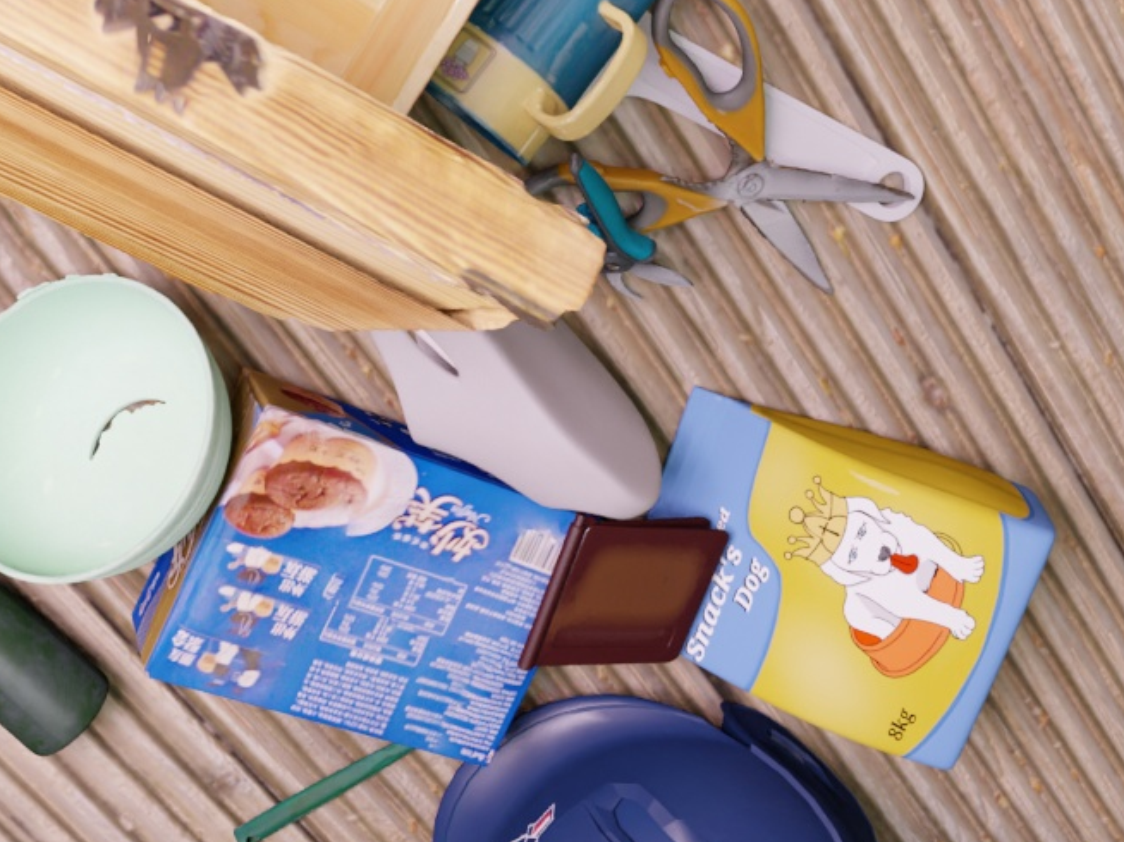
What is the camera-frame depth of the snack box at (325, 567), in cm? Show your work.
Edges: (159, 557), (530, 685)
Real span parallel to the image plane: about 20.8 cm
Span in pixels = sqrt((530 - 159)^2 + (685 - 557)^2) = 392 px
Focal length: about 1580 px
Distance from the camera = focal length * real span / span in pixels = 1580 * 20.8 / 392 = 83.8 cm
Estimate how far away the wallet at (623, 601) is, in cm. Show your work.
Edges: (521, 666), (726, 534)
Real span parallel to the image plane: about 13.2 cm
Span in pixels = sqrt((726 - 521)^2 + (666 - 534)^2) = 244 px
Distance from the camera = focal length * real span / span in pixels = 1580 * 13.2 / 244 = 85.5 cm
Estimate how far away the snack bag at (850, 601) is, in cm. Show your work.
Edges: (651, 508), (1011, 640)
Real span parallel to the image plane: about 21.7 cm
Span in pixels = sqrt((1011 - 651)^2 + (640 - 508)^2) = 383 px
Distance from the camera = focal length * real span / span in pixels = 1580 * 21.7 / 383 = 89.5 cm
